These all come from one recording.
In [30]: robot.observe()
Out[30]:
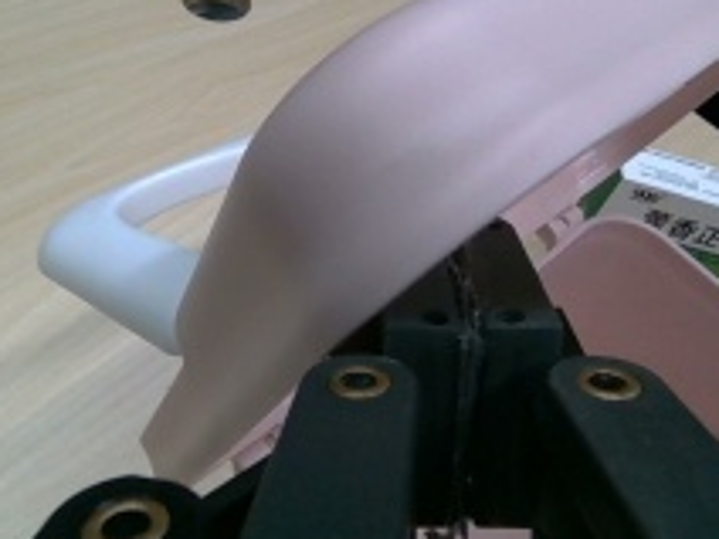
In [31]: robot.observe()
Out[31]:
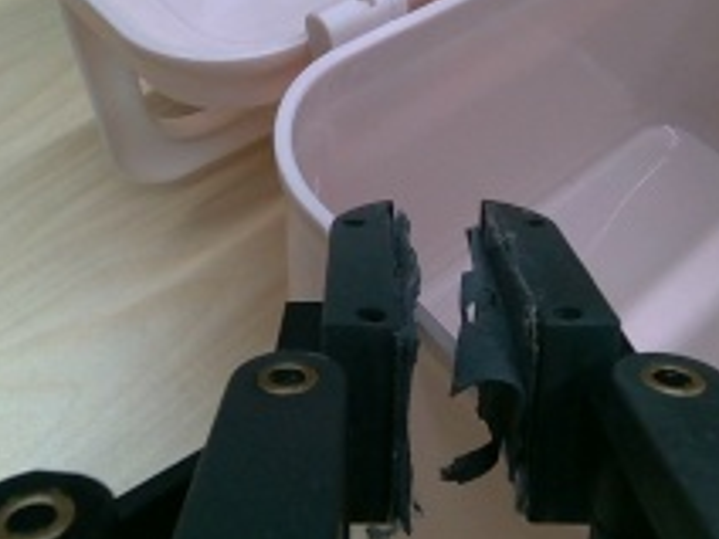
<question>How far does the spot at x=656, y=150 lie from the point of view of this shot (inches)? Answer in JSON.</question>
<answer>{"answer_in": 11.7}</answer>
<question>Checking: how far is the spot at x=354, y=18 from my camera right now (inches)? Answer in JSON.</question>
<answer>{"answer_in": 5.4}</answer>
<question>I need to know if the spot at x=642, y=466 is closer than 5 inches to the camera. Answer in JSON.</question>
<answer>{"answer": true}</answer>
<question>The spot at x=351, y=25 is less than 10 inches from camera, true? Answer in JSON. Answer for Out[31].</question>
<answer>{"answer": true}</answer>
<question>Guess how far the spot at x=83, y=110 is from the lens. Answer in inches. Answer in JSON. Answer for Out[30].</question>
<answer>{"answer_in": 17.4}</answer>
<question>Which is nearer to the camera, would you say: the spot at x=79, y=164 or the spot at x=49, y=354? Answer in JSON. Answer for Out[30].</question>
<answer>{"answer": "spot at x=49, y=354"}</answer>
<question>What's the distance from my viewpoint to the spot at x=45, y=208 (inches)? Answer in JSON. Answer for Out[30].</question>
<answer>{"answer_in": 15.5}</answer>
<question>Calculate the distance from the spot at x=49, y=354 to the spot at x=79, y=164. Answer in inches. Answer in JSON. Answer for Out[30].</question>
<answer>{"answer_in": 4.8}</answer>
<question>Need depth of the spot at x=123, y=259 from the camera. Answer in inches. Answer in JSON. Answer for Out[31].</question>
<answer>{"answer_in": 10.1}</answer>
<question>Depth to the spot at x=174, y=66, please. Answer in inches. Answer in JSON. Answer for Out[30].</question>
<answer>{"answer_in": 18.9}</answer>
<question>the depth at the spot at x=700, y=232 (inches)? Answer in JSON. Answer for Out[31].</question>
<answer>{"answer_in": 11.0}</answer>
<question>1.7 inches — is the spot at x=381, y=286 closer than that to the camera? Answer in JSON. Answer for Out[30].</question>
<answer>{"answer": false}</answer>
